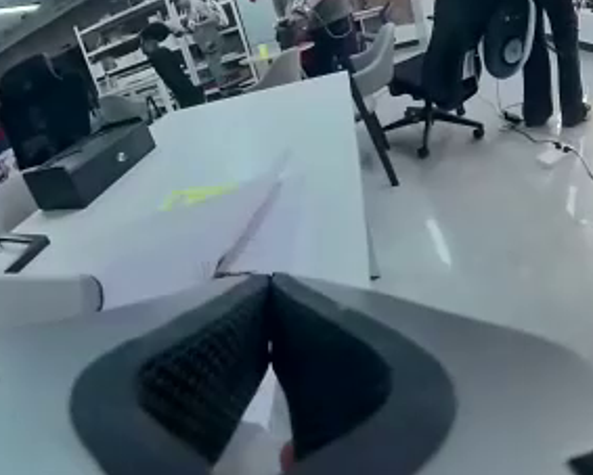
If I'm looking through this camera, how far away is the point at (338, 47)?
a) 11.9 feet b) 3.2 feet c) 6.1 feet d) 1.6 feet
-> c) 6.1 feet
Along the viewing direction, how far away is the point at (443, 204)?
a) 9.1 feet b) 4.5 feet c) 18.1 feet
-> b) 4.5 feet
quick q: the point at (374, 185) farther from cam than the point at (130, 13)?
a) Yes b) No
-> b) No
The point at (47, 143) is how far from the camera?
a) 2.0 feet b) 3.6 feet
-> b) 3.6 feet
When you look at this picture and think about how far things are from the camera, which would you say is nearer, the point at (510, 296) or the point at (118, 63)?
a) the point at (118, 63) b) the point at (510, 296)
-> b) the point at (510, 296)
